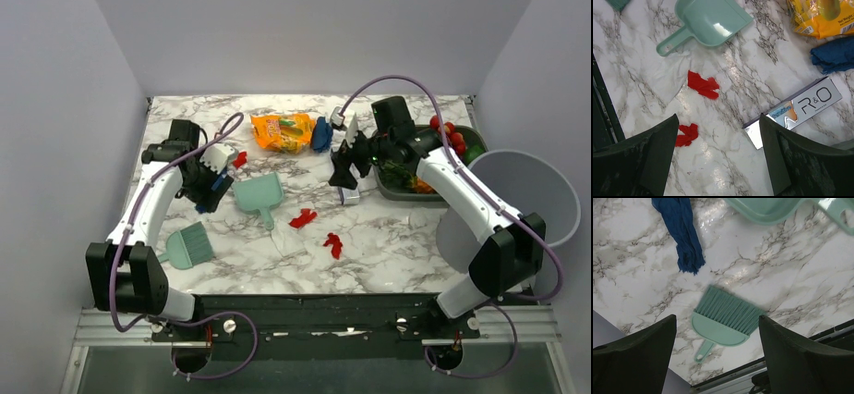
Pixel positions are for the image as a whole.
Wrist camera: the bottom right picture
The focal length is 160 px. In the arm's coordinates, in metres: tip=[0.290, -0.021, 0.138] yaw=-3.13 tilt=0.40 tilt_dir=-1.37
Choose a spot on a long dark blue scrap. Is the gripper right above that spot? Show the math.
Long dark blue scrap: pixel (685, 234)
Where the gripper would land: (726, 273)
Gap right in the picture ~ -0.055 m
Gap up in the picture ~ 0.063 m
Picture right, in the arm's axes = (cos(yaw), sin(yaw)) = (cos(-3.13), sin(-3.13)) = (-1.000, -0.012)
Picture up, in the arm's axes = (-sin(yaw), cos(yaw)) = (0.012, -1.000)
Move = gap right * picture right + gap up * picture up = -0.055 * (-1.000, -0.012) + 0.063 * (0.012, -1.000) = (0.056, -0.062) m
Goal = tip + move = (0.290, -0.021) + (0.056, -0.062) = (0.346, -0.083) m
Length of the move = sqrt(0.056**2 + (-0.062)**2) = 0.084 m
Lined up (within 0.02 m)? 0.084 >= 0.02, so no
